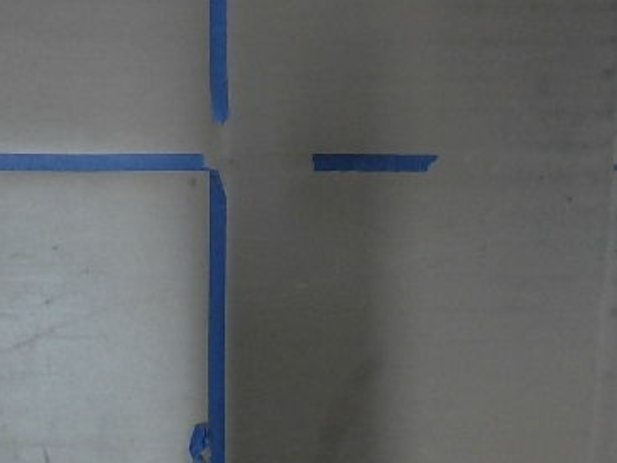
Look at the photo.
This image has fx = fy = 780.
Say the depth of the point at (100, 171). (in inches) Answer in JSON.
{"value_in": 17.6}
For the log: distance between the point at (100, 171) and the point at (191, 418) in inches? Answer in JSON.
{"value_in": 6.3}
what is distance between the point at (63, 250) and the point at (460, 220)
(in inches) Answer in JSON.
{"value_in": 9.4}
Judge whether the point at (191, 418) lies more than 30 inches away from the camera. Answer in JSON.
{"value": false}
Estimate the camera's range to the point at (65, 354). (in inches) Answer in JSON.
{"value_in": 18.1}
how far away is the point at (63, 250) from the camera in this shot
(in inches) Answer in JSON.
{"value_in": 17.7}
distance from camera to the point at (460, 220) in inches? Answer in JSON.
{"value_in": 18.9}
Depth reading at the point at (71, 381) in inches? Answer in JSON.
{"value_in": 18.2}
